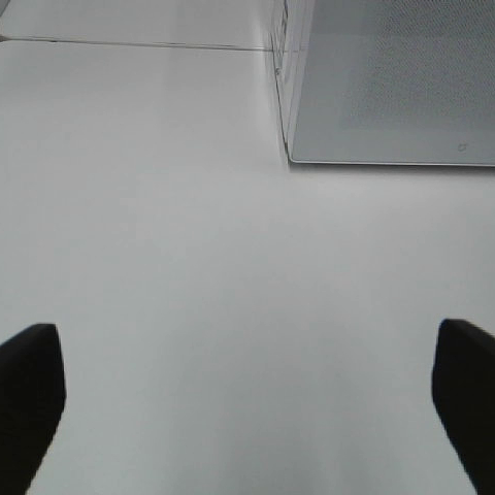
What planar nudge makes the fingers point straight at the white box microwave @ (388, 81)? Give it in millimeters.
128 millimeters right; 30 millimeters up.
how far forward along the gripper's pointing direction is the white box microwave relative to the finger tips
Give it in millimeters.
363 millimeters.
